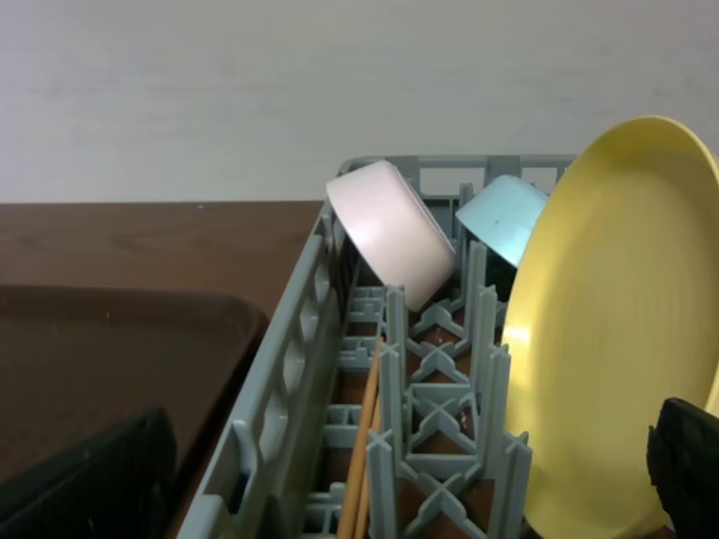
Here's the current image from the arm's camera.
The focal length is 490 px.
How far back from the lens is the yellow plate seen at x=634, y=330? Measure in millimeters.
219 millimetres
Fingertips: closer than 400 millimetres to the dishwasher rack seen at x=289, y=391?
yep
how far left or right do the fingers have to go to be in line with the yellow plate seen at x=634, y=330
Measure in millimeters.
103 millimetres to the right
